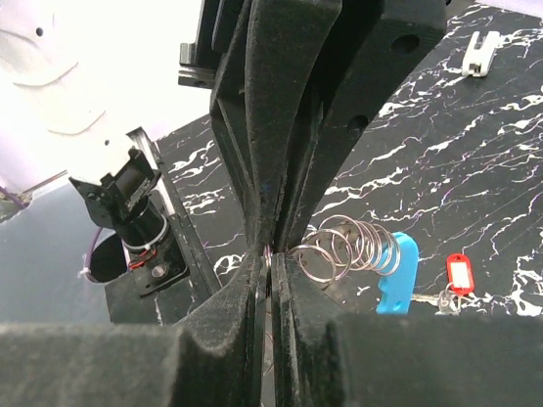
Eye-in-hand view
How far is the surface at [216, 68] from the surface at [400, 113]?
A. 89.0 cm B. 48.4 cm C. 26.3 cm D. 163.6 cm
B
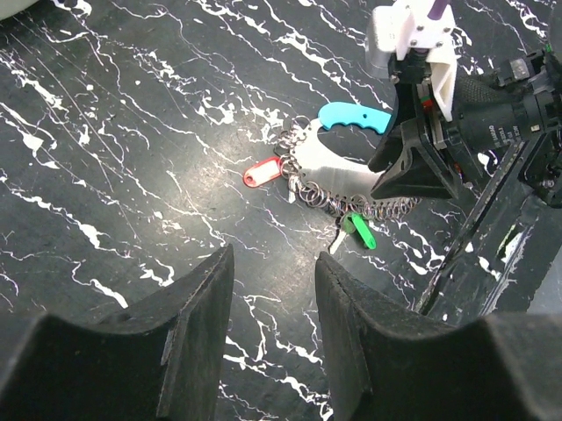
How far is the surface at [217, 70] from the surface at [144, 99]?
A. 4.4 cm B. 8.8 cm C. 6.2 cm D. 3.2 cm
B
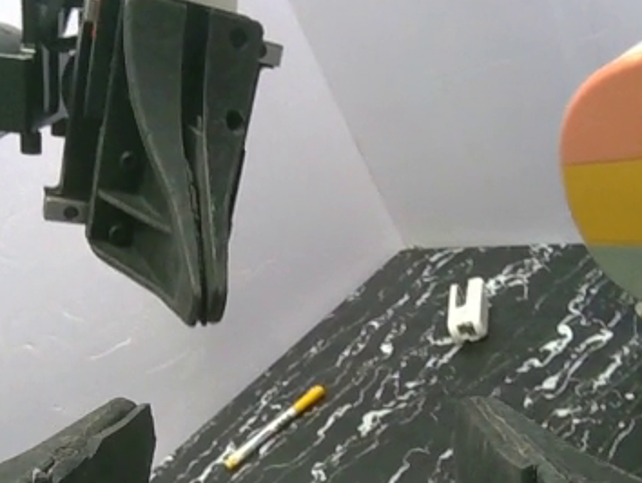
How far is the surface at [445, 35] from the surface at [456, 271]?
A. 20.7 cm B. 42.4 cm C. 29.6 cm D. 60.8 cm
C
